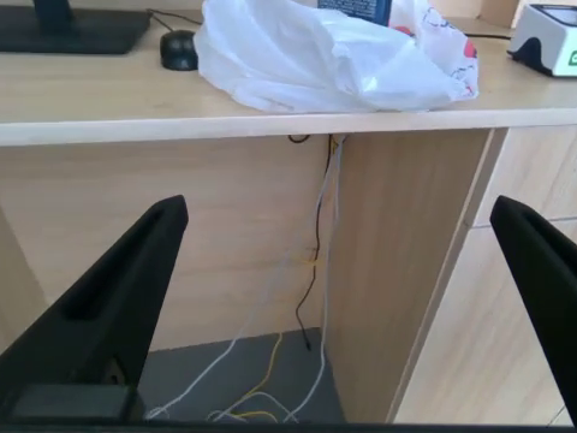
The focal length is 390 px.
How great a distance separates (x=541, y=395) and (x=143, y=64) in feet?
3.20

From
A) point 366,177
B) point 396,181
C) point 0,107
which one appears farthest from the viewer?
point 366,177

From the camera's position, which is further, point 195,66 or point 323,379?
point 323,379

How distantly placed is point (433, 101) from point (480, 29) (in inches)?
22.22

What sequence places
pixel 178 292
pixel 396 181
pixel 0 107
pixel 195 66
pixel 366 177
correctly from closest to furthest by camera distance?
1. pixel 0 107
2. pixel 195 66
3. pixel 396 181
4. pixel 366 177
5. pixel 178 292

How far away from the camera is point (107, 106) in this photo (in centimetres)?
36.2

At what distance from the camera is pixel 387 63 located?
0.885 feet

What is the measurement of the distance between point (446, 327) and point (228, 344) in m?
0.77

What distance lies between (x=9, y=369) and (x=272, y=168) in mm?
840

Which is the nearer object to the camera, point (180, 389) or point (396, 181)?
point (396, 181)

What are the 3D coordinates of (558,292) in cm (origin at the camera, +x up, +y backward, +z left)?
(-1.9, -9.0, -6.6)

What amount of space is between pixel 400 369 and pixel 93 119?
634 mm

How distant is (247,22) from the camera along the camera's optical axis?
34.5 centimetres

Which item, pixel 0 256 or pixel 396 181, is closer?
pixel 396 181

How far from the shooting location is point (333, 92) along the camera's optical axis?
0.32 m

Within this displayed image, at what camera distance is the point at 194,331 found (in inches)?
46.30

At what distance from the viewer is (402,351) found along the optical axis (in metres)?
0.69

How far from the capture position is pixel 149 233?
11.1 centimetres

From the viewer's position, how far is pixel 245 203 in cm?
94.2

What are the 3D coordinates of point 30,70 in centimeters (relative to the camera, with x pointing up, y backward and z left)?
(15.6, -42.8, 27.5)

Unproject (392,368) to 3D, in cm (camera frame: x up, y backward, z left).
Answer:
(-29.5, -73.3, -20.1)

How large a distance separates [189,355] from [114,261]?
45.96 inches

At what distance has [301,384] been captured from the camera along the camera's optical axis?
44.13 inches
